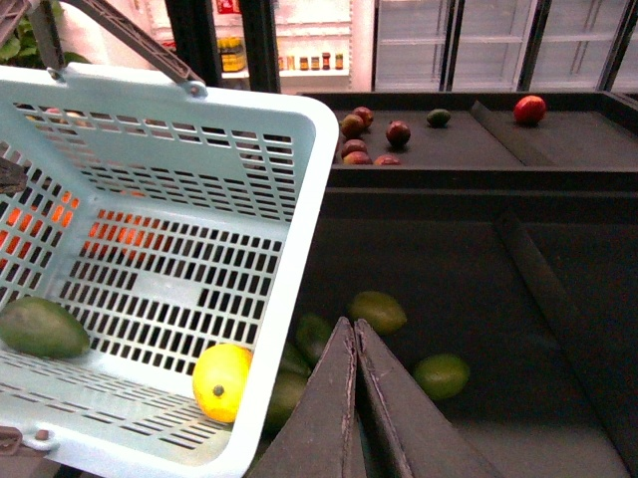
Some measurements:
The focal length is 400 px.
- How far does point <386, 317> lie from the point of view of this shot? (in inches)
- I'd estimate 20.5 in.
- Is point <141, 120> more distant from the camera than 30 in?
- no
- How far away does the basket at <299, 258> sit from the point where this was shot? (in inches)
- 10.3 in.
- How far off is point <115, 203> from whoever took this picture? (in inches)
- Roughly 20.0 in from the viewpoint.
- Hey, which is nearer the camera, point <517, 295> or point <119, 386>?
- Point <119, 386> sits closer.
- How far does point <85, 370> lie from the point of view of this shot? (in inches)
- Approximately 15.9 in.
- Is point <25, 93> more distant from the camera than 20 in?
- no
